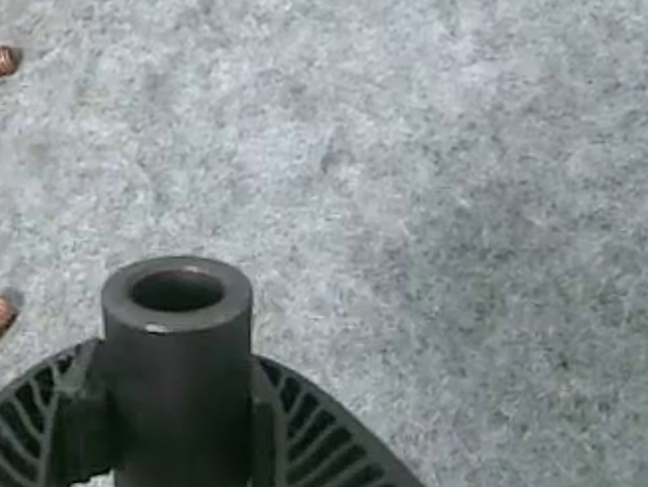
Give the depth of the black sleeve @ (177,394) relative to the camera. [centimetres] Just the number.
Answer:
11.5
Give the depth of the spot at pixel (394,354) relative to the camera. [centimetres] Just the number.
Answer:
23.4
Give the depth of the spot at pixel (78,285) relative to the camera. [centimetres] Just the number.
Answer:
25.6
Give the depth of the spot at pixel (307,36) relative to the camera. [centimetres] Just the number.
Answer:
27.4
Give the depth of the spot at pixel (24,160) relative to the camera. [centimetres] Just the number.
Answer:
27.5
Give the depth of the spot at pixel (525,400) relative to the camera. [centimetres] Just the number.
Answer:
22.5
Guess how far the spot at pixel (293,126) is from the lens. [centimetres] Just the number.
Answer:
26.4
